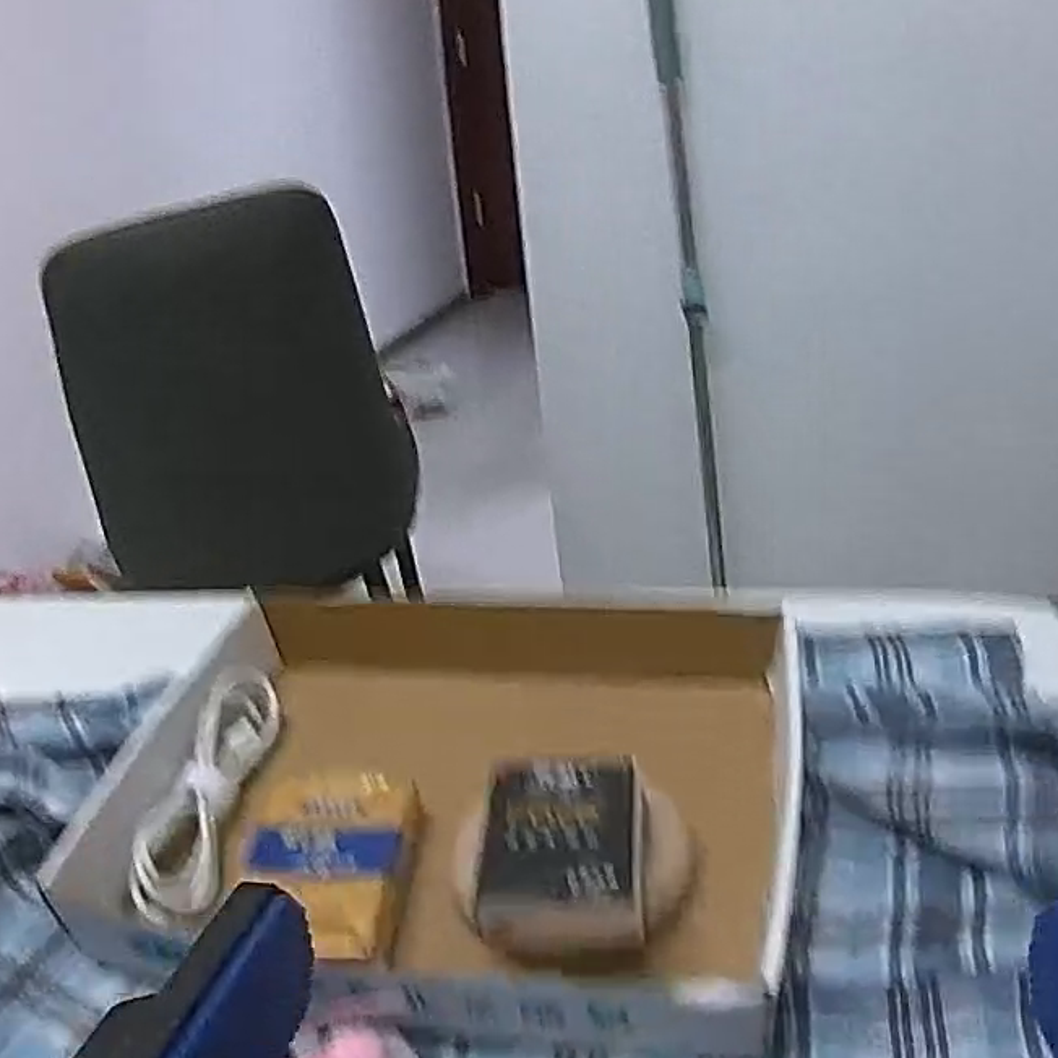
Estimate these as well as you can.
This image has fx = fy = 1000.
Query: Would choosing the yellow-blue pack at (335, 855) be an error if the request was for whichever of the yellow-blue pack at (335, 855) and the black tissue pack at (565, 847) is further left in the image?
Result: no
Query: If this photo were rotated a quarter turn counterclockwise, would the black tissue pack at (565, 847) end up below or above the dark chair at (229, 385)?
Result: above
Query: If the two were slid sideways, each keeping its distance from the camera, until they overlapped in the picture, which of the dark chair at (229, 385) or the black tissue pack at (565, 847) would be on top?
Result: the black tissue pack
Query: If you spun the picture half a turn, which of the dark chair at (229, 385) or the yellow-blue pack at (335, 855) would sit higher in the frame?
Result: the yellow-blue pack
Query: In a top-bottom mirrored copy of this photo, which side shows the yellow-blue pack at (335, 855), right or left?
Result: left
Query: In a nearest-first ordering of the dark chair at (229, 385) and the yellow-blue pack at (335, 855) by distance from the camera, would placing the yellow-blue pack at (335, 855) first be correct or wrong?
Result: correct
